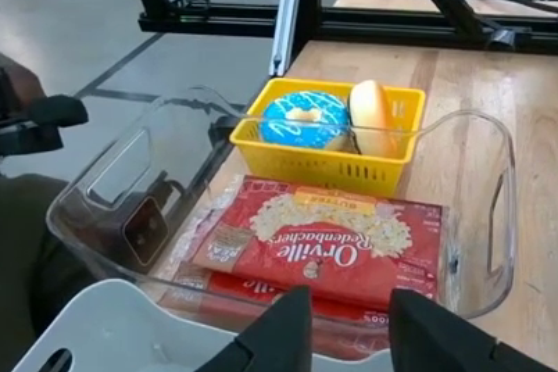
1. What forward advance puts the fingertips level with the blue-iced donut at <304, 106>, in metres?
About 0.314m along the axis.
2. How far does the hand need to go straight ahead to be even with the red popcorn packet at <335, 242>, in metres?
About 0.183m, forward only.
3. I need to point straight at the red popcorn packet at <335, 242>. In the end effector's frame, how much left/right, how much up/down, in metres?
The gripper should go 0.009m right and 0.061m down.
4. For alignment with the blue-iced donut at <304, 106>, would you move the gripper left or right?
Looks like left.
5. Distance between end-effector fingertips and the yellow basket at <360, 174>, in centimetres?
It measures 26.6cm.
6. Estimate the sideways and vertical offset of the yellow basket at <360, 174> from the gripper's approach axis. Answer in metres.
Shift 0.034m right and 0.034m down.
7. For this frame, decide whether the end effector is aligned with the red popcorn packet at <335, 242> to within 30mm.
no
